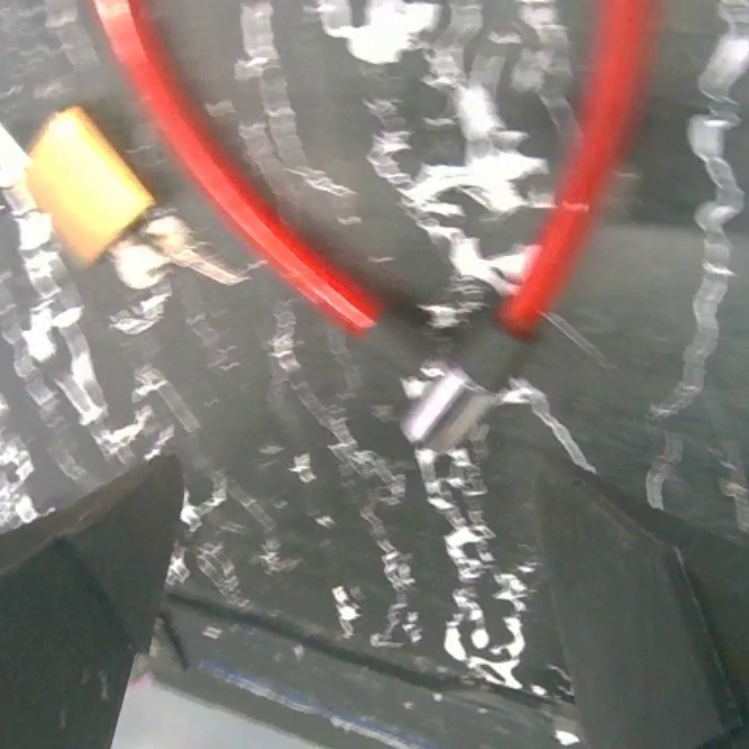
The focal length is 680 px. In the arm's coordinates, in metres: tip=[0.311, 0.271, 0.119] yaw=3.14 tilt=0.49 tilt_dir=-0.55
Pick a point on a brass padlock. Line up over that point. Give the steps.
Brass padlock: pixel (74, 178)
Spot straight below the gripper: (469, 267)
Error right in the picture ≈ -0.152 m
Error up in the picture ≈ 0.015 m
Picture right, in the arm's axes = (cos(yaw), sin(yaw)) = (cos(3.14), sin(3.14)) = (-1.000, 0.002)
Picture up, in the arm's axes = (-sin(yaw), cos(yaw)) = (-0.002, -1.000)
Move = error right × picture right + error up × picture up = -0.152 × (-1.000, 0.002) + 0.015 × (-0.002, -1.000) = (0.152, -0.015) m
Target = tip + move = (0.311, 0.271) + (0.152, -0.015) = (0.463, 0.256) m
Distance to move = √(0.152² + (-0.015)²) = 0.153 m
Lined up to begin with (within 0.02 m)? 0.153 ≥ 0.02, so no
